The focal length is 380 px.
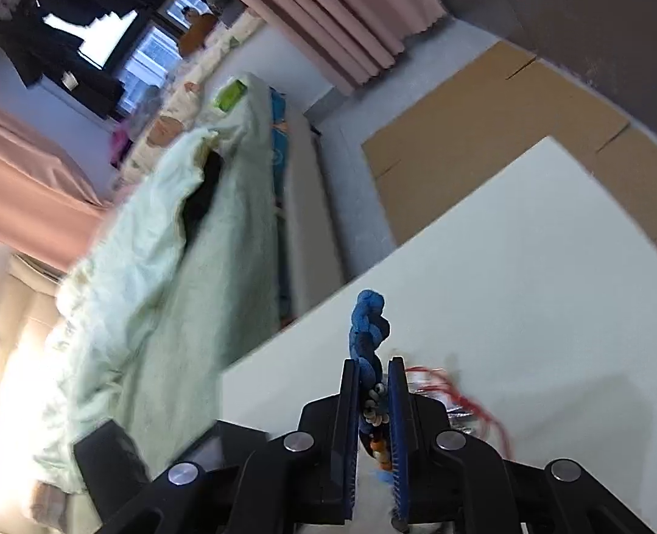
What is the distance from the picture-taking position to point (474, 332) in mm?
240

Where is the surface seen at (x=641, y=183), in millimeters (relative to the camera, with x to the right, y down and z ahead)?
(628, -178, 550)

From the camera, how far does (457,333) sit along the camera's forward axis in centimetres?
25.0

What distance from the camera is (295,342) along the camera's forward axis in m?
0.38

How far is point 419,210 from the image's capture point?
100.1 centimetres

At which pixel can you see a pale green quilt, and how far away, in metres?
[156, 226], 0.843 metres

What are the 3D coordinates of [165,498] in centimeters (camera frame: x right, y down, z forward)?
(-3.4, 4.5, 5.9)

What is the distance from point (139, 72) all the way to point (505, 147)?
259.8cm

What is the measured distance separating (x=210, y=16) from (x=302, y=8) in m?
1.01

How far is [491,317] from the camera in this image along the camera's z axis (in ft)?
0.77

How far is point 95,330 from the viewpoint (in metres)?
0.83

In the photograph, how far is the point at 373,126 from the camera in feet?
4.57

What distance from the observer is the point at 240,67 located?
1.52 m

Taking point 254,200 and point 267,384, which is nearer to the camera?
point 267,384

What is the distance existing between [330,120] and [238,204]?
1.12 metres

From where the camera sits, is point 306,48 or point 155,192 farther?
point 306,48

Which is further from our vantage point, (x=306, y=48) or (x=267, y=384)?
(x=306, y=48)

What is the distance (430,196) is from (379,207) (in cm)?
18.8
